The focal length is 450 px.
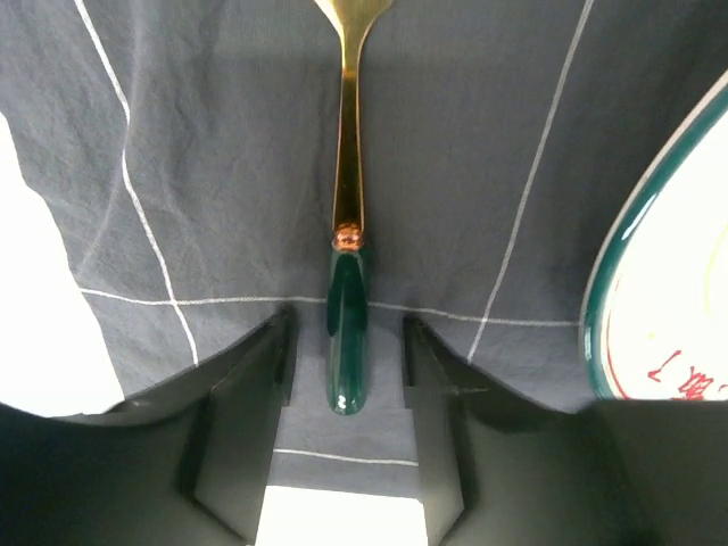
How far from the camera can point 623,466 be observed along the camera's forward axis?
0.103 ft

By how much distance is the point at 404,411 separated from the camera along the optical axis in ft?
0.580

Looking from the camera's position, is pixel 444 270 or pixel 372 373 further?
pixel 372 373

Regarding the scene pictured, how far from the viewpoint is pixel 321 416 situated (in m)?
0.181

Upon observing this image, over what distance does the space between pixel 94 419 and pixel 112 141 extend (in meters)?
0.072

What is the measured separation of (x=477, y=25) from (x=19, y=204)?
12.6 centimetres

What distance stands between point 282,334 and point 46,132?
81 millimetres

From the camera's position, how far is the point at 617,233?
0.101 meters

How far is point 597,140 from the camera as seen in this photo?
0.100 m

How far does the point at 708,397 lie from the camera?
15.0cm

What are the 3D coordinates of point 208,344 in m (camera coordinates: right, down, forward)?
(-0.054, 0.023, 0.155)

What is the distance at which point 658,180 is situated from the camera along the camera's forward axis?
0.091m

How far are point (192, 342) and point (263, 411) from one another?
0.052 meters

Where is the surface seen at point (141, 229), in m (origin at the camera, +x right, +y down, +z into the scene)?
(-0.062, -0.013, 0.124)

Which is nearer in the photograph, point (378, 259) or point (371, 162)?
point (371, 162)

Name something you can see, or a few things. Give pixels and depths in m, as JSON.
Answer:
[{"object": "fork", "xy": [347, 205], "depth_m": 0.112}]

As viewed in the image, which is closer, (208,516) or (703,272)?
(208,516)

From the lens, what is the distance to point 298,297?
13.7cm
